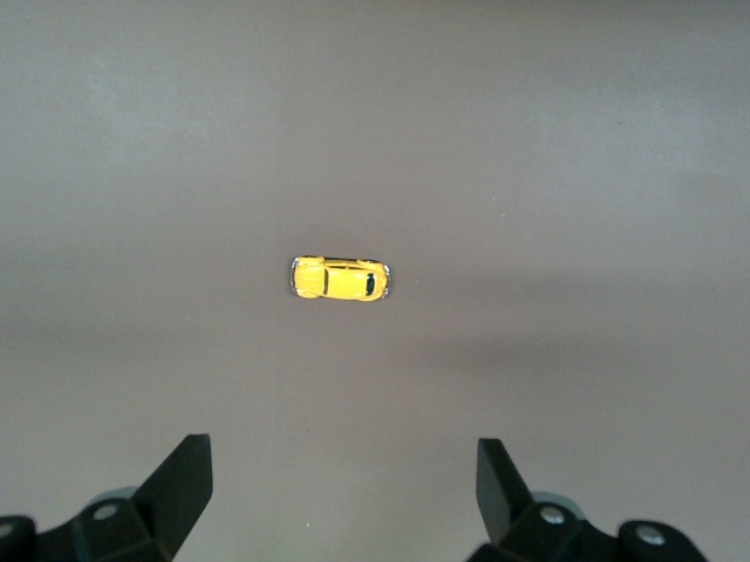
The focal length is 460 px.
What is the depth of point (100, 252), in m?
0.51
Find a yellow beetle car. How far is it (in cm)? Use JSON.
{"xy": [334, 278], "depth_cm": 49.6}
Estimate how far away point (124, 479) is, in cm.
58.0
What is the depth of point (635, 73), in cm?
49.8
